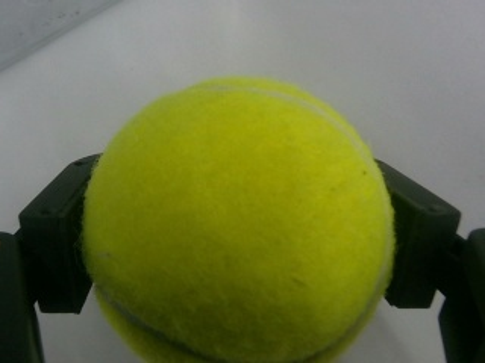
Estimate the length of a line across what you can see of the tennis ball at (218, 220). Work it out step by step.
Real span ≈ 6.5 cm
Edge pixels: (84, 220), (391, 220)
Apparent span = 391 - 84 = 307 px
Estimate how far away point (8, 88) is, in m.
0.123
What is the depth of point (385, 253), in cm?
6.7
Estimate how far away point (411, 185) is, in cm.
8.1
